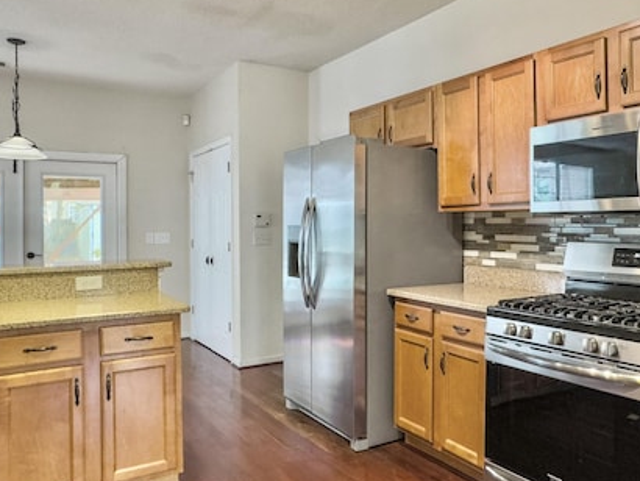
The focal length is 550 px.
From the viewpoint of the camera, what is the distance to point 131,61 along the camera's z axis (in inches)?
195

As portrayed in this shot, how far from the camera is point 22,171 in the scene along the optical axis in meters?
5.67

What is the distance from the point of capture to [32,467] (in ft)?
8.16

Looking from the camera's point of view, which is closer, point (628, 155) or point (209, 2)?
point (628, 155)

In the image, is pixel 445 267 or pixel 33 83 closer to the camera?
pixel 445 267

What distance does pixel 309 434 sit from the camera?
135 inches

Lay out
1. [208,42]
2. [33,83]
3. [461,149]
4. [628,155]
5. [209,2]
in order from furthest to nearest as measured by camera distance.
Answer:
[33,83]
[208,42]
[209,2]
[461,149]
[628,155]

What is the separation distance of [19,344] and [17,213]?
3695 millimetres

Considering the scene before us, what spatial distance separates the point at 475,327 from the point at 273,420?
1.69 meters

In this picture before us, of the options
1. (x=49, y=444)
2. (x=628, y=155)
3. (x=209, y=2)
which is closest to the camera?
(x=628, y=155)

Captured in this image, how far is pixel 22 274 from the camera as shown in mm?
2875

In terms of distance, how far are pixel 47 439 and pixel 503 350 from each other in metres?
2.00

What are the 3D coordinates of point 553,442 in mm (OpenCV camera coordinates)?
(939, 811, 2152)

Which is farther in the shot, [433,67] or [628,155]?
[433,67]

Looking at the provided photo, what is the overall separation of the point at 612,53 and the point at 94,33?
3630 millimetres

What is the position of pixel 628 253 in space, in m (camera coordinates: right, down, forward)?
(1.41, 0.06, 2.40)

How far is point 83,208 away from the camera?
5.96m

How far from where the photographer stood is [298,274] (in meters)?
3.69

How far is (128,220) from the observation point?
6106 millimetres

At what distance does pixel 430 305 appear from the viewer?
9.52 feet

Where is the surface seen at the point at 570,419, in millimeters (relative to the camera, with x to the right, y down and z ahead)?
(975, 695, 2075)

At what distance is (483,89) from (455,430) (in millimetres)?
1778

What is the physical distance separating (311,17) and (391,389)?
255 centimetres
